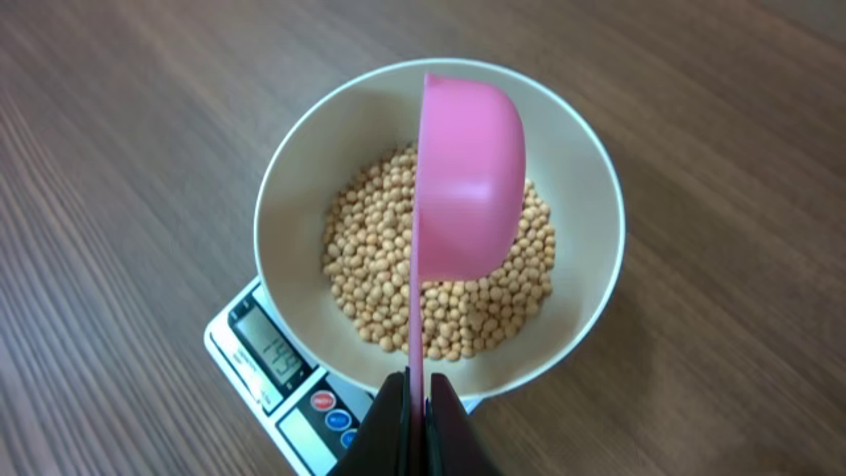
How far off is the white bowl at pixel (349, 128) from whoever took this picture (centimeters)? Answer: approximately 23.8 cm
